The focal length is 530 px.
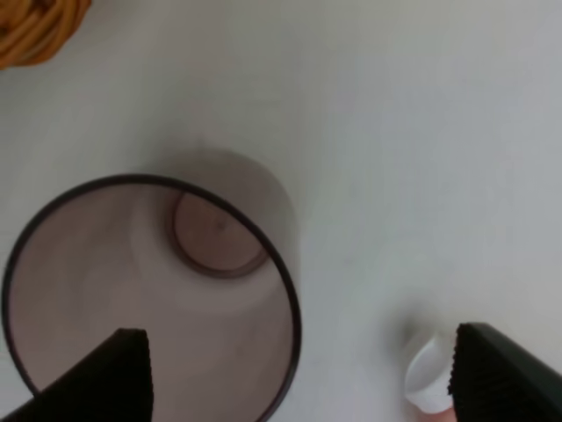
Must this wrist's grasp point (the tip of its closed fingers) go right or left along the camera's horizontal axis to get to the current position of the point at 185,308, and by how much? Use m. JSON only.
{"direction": "left", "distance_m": 0.040}

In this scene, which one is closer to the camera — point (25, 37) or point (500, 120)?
point (25, 37)

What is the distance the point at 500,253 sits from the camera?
20.0 centimetres

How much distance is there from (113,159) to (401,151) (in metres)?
0.11

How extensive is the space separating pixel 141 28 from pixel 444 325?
157 millimetres

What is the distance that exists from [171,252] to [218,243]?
0.02m

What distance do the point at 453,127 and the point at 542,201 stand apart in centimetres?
4.3

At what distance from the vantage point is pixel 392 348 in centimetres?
20.4

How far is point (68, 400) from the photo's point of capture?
0.295 ft

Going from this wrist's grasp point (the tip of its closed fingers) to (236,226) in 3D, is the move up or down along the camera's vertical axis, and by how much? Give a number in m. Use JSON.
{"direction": "up", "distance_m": 0.025}

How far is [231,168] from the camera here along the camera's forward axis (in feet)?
0.65

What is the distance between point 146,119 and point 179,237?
4.6 centimetres

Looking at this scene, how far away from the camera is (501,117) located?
0.625ft

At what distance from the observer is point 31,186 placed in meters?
0.19

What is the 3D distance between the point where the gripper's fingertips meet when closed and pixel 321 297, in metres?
0.08

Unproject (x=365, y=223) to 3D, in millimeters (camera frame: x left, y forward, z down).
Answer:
(-30, 199, 4)

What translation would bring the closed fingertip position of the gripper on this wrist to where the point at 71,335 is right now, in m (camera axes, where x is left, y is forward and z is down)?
(0.064, 0.028, 0.004)

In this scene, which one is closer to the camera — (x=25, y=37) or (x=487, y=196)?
(x=25, y=37)

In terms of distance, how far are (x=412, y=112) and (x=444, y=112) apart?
0.01m

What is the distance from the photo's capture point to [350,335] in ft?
0.66

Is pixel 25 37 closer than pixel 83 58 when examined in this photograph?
Yes

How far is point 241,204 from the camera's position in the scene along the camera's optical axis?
0.20 m

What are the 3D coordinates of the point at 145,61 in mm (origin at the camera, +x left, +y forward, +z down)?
(51, 194, -55)

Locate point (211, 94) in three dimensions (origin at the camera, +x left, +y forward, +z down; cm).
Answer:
(2.7, 19.4, -4.3)

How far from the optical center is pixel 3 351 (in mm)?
203
